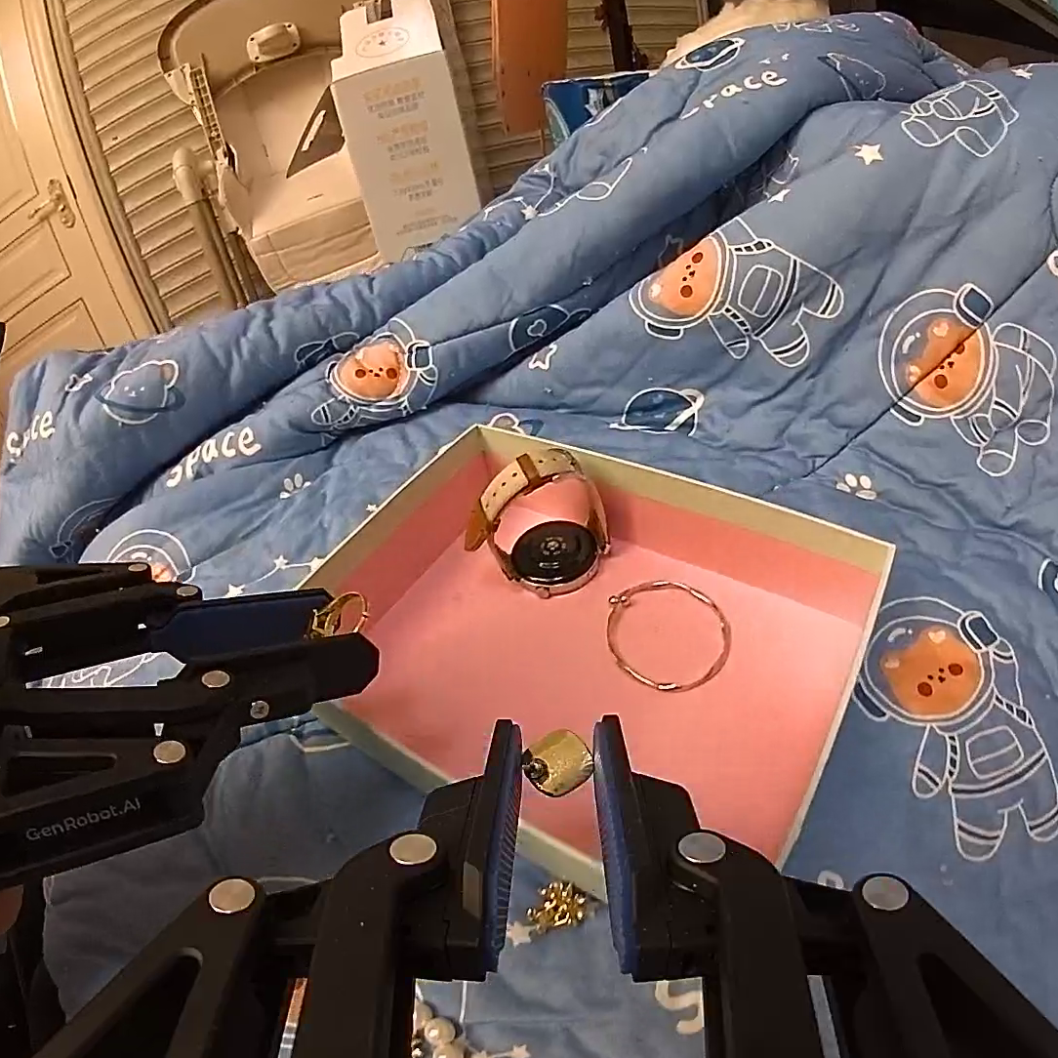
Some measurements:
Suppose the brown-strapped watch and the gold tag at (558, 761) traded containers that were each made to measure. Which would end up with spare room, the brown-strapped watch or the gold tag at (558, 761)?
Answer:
The gold tag
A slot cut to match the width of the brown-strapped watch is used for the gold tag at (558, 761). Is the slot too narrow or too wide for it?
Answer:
Too wide
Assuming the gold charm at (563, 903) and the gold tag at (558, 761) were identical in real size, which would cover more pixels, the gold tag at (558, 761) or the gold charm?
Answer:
The gold tag
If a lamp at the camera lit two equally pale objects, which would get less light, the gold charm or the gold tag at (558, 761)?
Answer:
The gold charm
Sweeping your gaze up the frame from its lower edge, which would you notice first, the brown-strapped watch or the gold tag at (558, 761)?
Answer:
The gold tag
